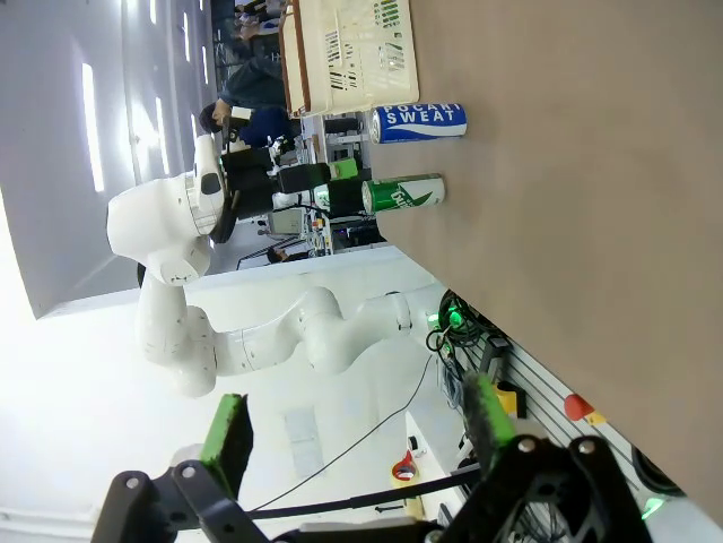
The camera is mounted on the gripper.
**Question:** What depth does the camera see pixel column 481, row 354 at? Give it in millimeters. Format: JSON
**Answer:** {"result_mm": 898}

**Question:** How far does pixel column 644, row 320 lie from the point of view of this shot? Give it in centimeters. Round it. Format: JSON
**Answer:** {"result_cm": 30}

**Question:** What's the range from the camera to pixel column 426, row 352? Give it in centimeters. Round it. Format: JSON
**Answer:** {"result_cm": 224}

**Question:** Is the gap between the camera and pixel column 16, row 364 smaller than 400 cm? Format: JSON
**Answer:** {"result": true}

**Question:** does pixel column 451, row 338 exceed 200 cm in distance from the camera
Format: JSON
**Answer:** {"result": false}

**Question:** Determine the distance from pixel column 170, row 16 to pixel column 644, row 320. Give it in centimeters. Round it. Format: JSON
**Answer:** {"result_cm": 631}

